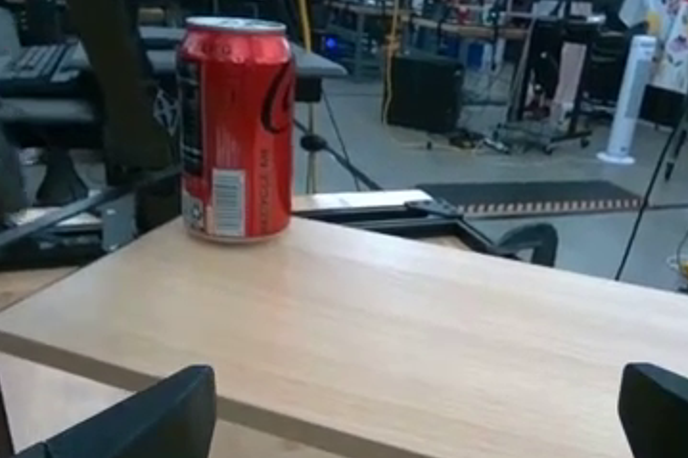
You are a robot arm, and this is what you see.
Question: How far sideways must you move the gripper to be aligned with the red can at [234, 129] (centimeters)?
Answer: Left 8.3 centimeters.

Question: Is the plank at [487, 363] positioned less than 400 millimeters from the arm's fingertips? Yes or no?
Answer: Yes.

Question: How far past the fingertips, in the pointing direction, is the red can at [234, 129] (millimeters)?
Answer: Approx. 252 millimeters.

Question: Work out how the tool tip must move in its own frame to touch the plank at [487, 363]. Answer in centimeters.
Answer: Right 4.5 centimeters, then down 8.0 centimeters, then forward 15.9 centimeters.

